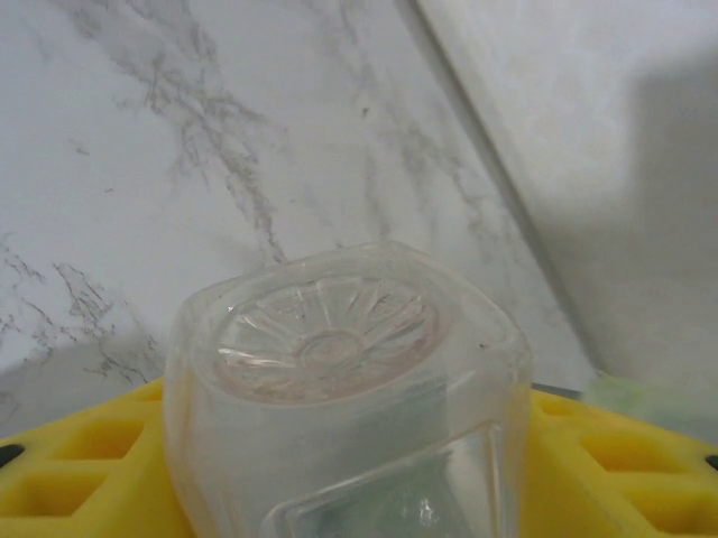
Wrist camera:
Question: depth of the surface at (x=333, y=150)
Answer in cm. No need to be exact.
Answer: 34 centimeters

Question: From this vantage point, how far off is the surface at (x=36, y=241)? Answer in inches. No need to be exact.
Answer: 9 inches

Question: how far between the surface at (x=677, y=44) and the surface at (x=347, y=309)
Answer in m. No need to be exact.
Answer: 0.32 meters

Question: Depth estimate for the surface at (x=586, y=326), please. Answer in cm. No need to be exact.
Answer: 56 centimeters

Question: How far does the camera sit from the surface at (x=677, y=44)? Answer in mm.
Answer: 303 millimeters

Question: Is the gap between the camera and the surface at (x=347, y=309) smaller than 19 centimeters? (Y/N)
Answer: Y

